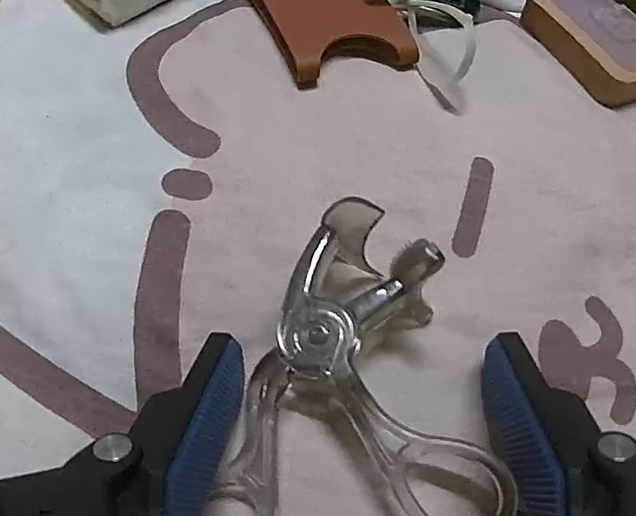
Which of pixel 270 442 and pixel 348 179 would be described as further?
pixel 348 179

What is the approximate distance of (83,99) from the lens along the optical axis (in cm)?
15.9

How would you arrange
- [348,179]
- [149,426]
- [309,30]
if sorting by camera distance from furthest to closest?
[309,30] → [348,179] → [149,426]

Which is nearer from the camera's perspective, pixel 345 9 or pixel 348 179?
pixel 348 179

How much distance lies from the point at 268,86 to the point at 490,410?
12.0cm

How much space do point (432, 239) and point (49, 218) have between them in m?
0.11

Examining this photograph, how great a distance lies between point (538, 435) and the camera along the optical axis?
8.1 cm

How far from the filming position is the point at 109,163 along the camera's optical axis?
0.15 m

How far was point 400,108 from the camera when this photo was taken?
0.17 meters

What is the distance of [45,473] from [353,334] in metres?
0.07

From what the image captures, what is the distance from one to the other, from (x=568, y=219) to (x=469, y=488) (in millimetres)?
86

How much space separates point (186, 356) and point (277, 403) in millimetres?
24

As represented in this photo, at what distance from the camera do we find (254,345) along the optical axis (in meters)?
0.12

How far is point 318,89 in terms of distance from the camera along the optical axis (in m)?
0.17

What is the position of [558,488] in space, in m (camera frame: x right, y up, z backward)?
(0.035, -0.036, -0.069)

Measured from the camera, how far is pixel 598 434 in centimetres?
7.7

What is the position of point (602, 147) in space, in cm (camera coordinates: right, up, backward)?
(10.1, 3.8, -16.5)

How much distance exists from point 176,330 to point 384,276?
0.176ft

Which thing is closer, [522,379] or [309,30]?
[522,379]

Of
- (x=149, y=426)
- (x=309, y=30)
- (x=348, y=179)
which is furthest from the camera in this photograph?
(x=309, y=30)

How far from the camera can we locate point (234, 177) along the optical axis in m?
0.15

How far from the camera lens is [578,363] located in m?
0.12

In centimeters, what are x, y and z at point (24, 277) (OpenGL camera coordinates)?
(-7.9, -0.7, -12.6)
